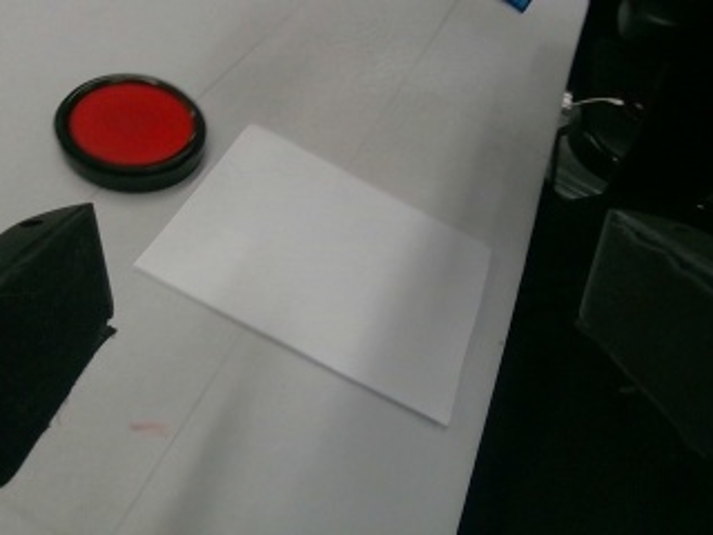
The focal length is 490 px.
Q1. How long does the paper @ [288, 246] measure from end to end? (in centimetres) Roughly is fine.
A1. Around 15 cm, longest side.

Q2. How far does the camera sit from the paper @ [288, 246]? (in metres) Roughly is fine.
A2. Its depth is about 0.23 m.

